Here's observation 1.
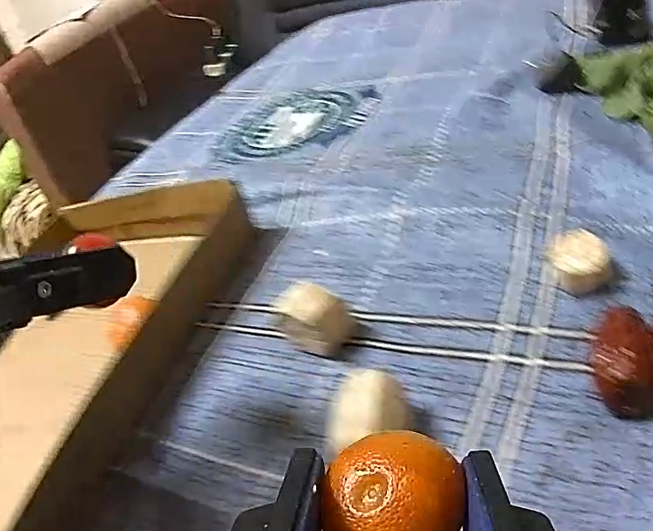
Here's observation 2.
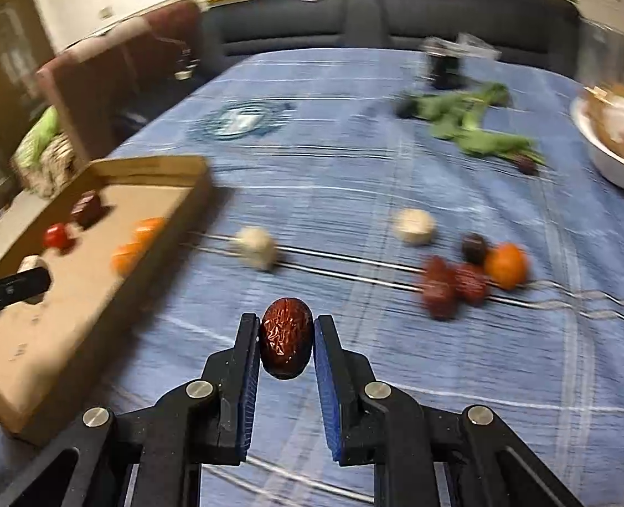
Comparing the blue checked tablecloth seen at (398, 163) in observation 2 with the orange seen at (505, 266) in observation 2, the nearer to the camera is the orange.
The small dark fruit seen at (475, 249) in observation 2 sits 22.2 cm from the camera.
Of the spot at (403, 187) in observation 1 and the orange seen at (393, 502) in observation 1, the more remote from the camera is the spot at (403, 187) in observation 1.
